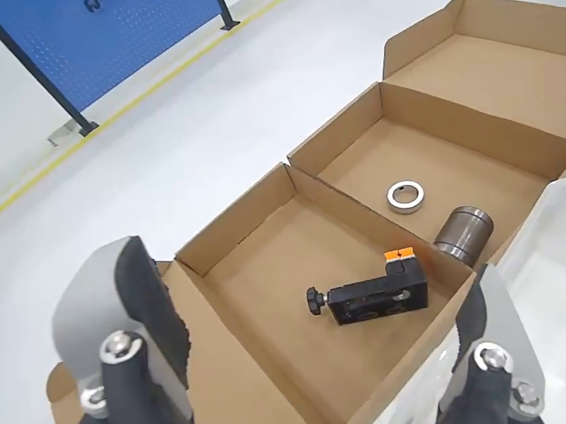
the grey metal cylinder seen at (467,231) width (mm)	48
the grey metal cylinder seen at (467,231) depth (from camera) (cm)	35.8
